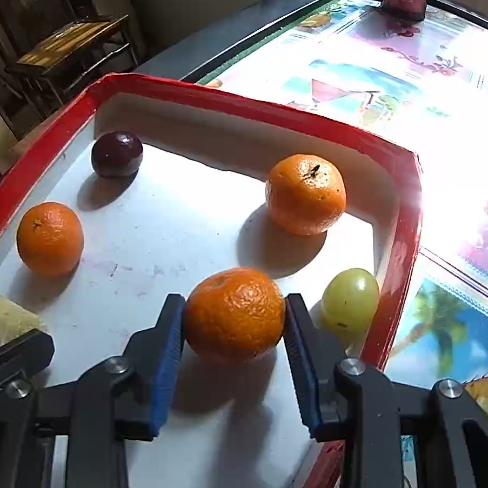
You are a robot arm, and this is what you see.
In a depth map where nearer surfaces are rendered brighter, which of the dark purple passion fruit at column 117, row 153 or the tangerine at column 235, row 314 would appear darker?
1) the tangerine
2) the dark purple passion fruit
2
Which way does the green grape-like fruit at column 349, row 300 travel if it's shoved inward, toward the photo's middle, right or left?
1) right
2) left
2
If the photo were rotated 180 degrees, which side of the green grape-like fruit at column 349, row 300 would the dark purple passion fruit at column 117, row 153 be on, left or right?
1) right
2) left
1
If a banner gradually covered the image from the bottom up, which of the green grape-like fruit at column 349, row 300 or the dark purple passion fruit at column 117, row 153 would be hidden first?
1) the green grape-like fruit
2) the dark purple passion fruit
1
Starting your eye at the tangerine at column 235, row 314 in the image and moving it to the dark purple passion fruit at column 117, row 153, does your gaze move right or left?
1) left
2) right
1
